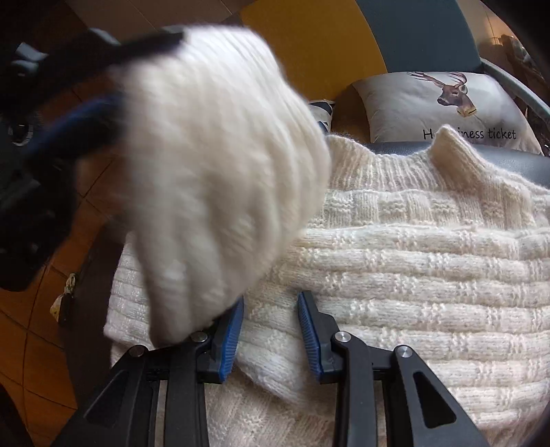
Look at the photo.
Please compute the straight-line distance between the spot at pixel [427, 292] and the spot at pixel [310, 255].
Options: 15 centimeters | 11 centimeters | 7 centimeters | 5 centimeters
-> 7 centimeters
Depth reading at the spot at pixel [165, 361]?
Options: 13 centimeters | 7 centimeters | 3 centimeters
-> 7 centimeters
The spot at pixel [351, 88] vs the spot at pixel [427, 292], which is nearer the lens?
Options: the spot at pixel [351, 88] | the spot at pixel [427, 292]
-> the spot at pixel [427, 292]
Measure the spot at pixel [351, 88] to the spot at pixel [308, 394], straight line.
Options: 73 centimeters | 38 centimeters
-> 73 centimeters
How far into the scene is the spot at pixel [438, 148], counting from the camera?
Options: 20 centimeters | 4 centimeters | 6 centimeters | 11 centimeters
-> 11 centimeters
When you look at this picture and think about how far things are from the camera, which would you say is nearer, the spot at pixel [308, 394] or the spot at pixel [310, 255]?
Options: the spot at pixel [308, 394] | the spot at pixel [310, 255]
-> the spot at pixel [308, 394]
